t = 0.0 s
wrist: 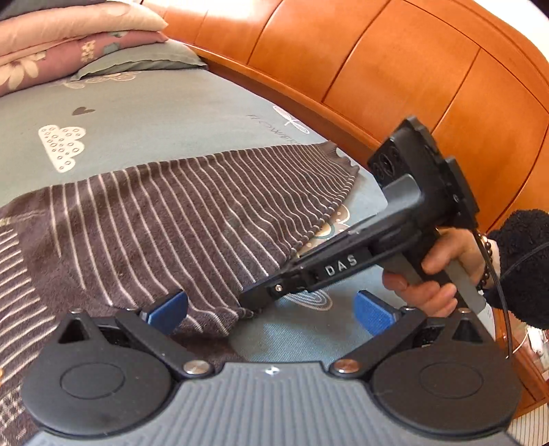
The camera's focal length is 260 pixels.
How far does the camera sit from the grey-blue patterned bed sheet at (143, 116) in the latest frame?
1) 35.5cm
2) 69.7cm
1

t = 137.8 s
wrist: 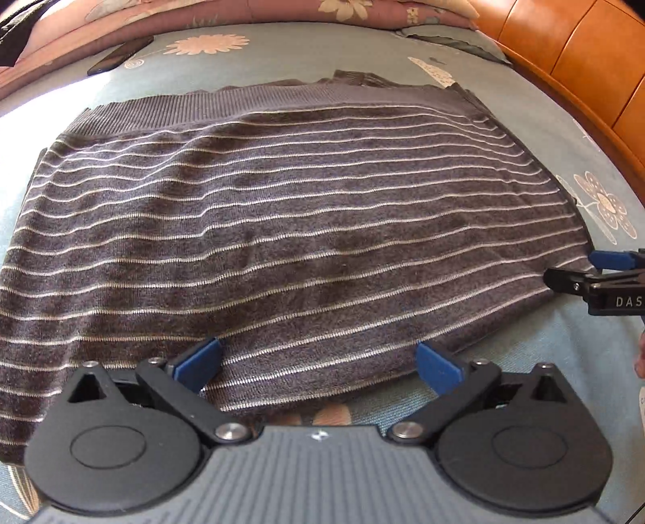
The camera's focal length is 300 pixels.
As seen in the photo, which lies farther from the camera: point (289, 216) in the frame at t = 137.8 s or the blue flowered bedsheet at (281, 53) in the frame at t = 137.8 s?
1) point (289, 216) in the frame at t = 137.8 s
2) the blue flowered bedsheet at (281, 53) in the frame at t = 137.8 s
2

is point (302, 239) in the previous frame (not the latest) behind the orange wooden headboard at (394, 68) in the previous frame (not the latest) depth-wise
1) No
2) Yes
1

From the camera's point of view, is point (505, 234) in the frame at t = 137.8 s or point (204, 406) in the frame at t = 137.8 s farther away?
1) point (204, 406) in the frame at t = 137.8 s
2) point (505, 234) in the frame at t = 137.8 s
2

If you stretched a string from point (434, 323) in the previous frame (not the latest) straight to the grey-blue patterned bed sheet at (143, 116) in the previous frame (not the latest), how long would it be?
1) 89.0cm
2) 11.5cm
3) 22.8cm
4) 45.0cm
4

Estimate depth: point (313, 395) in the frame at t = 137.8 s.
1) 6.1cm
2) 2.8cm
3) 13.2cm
3

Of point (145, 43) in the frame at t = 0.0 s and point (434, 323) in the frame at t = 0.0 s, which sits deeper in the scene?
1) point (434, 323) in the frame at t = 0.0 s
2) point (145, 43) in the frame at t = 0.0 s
2

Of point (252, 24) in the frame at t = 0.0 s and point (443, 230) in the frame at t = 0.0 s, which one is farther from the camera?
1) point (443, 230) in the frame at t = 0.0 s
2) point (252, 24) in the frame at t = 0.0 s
2

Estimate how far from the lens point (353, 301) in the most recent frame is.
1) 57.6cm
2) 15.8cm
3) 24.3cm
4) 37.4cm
2

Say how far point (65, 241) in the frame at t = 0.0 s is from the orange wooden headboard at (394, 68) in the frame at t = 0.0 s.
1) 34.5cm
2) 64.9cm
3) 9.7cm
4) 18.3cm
2

